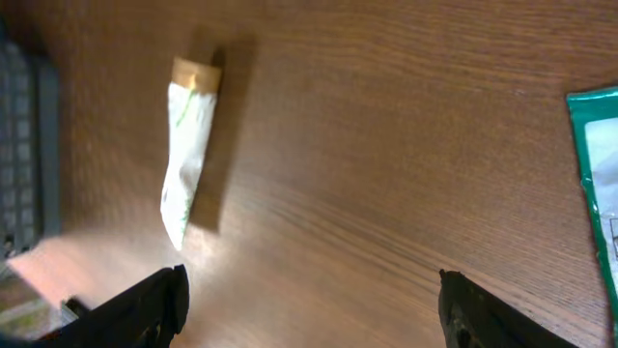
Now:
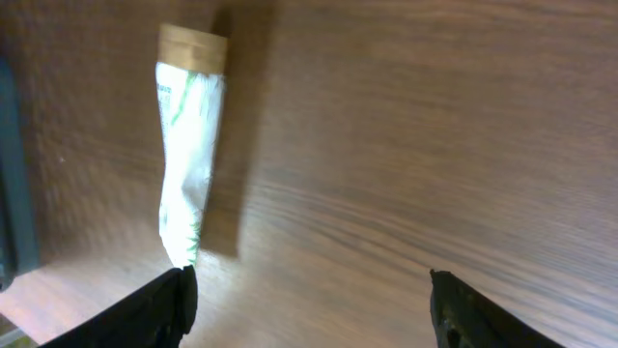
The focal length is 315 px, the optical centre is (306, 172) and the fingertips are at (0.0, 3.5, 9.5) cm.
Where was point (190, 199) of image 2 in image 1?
[184, 182]
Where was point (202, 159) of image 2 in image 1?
[196, 154]
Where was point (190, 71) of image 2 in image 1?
[192, 90]
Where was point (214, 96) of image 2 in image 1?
[208, 109]
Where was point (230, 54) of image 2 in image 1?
[222, 79]
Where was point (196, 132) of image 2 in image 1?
[193, 134]
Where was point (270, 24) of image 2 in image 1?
[251, 61]
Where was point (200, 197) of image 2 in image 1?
[193, 182]
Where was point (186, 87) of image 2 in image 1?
[188, 101]
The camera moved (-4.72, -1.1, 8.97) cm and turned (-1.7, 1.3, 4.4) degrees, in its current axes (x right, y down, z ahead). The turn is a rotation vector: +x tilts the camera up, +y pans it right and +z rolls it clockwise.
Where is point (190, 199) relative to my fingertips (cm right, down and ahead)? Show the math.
Same point in image 1: (184, 182)
Lens distortion: small
Corrected for the turn = (184, 182) rotated by (1.7, -1.3, -4.4) degrees = (177, 182)
Disparity in y = 182 − 199 = -17 px
Pixels from centre = 182 − 172 = 10 px
Depth = (focal length × move down − pixels from centre × move ahead) ÷ disparity = (315 × (-1.1) − 10 × 8.97) ÷ (-17) = (-346.5 − 89.7) ÷ (-17) = -436.2 ÷ (-17) = 25.7 cm
Right of the camera = (x − centre x) × depth ÷ focal length = (190 − 306) × 25.7 ÷ 315 = -9.5 cm
Down from the camera = (y − centre y) × depth ÷ focal length = (199 − 172) × 25.7 ÷ 315 = 2.2 cm
From the fingertips = (right, down, depth) − fingertips = (-9.5, 2.2, 25.7) − (0.0, 3.5, 9.5) = (-9.5, -1.3, 16.2) cm
If I closed now, would that point be between the fingertips? no
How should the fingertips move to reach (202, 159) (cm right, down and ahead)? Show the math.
Same point in image 1: (196, 154)
Lens distortion: small
Corrected for the turn = (196, 154) rotated by (1.7, -1.3, -4.4) degrees = (186, 153)
Disparity in x = 186 − 202 = -16 px
Pixels from centre = 186 − 306 = -120 px
Depth = (focal length × move right − pixels from centre × move ahead) ÷ disparity = (315 × (-4.72) − (-120) × 8.97) ÷ (-16) = (-1486.8 − (-1076.4)) ÷ (-16) = -410.4 ÷ (-16) = 25.6 cm
Right of the camera = (x − centre x) × depth ÷ focal length = (202 − 306) × 25.6 ÷ 315 = -8.5 cm
Down from the camera = (y − centre y) × depth ÷ focal length = (159 − 172) × 25.6 ÷ 315 = -1.1 cm
From the fingertips = (right, down, depth) − fingertips = (-8.5, -1.1, 25.6) − (0.0, 3.5, 9.5) = (-8.5, -4.6, 16.1) cm
If I closed now, would that point be between the fingertips? no
